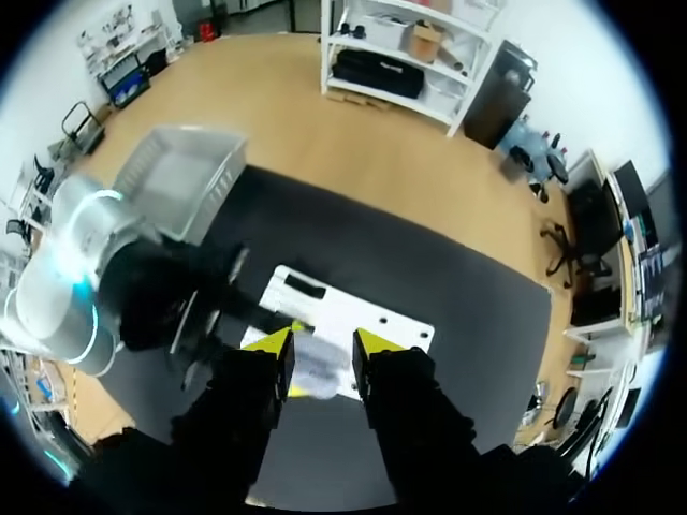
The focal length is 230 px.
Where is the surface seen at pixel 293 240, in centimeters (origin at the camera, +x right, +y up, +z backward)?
(-6.6, 1.6, -40.7)

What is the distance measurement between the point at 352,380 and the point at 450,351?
0.613 feet

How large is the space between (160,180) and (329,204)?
0.446 m

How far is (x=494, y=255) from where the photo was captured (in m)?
1.227

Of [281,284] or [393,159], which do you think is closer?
[281,284]

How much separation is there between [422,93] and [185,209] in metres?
1.910

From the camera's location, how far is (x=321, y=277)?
386 mm

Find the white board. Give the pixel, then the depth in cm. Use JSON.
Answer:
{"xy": [403, 323], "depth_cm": 35.8}

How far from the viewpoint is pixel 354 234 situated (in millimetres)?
415

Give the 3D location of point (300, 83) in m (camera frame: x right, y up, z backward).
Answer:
(-0.289, 1.582, -1.719)

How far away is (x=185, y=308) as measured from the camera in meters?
0.140

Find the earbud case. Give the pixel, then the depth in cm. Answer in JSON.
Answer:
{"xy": [312, 370], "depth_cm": 13.8}

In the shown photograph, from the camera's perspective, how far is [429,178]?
1395 millimetres

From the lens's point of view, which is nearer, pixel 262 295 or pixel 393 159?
pixel 262 295

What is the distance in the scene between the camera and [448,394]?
31.7cm

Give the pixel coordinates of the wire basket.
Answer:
(177,177)

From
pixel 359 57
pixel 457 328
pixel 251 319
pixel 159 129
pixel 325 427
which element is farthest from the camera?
pixel 359 57

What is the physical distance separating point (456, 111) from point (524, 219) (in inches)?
40.94

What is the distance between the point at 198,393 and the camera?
29.8 centimetres

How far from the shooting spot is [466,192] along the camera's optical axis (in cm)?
137.7
